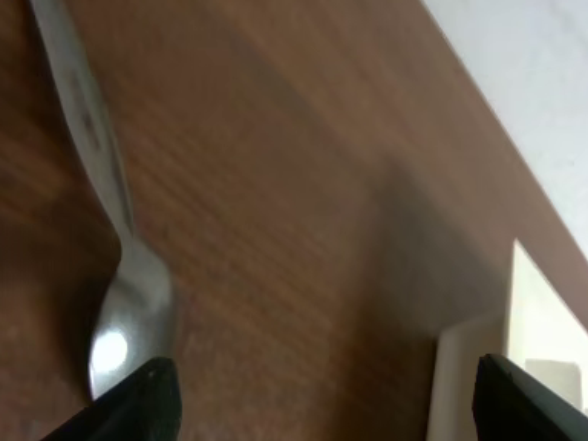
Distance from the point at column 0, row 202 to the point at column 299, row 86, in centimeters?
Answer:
12.1 centimeters
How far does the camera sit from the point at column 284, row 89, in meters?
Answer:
0.195 meters
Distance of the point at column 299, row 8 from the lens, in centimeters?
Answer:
21.3 centimeters
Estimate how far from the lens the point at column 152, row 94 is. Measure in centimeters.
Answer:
15.2 centimeters
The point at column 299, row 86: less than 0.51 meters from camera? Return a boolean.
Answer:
true
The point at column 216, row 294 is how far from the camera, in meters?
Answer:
0.156 meters
